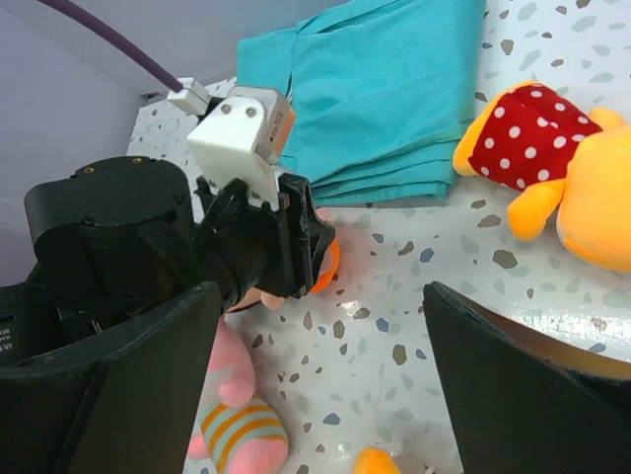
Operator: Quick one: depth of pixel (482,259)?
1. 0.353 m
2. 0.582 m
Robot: 1. 0.353 m
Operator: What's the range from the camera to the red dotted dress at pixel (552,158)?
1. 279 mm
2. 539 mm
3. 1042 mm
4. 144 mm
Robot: 1. 279 mm
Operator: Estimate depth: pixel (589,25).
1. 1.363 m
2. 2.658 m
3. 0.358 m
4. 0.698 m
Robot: 3. 0.358 m
